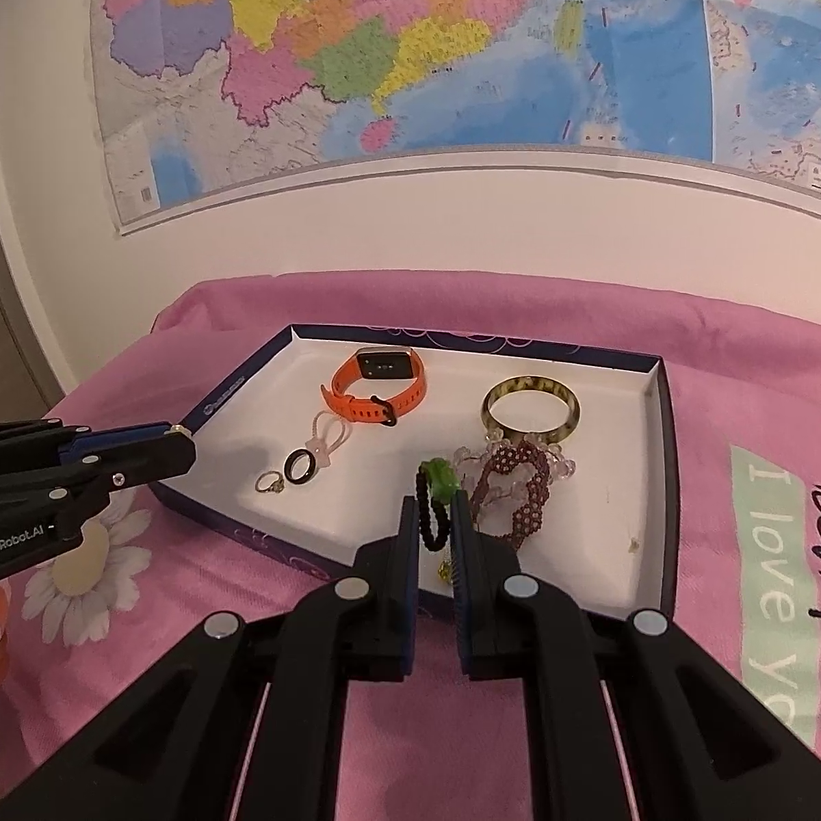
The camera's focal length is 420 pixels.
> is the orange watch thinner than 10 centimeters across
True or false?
True.
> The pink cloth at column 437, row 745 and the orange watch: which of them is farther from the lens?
The orange watch.
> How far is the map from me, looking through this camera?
Approximately 28.1 centimeters.
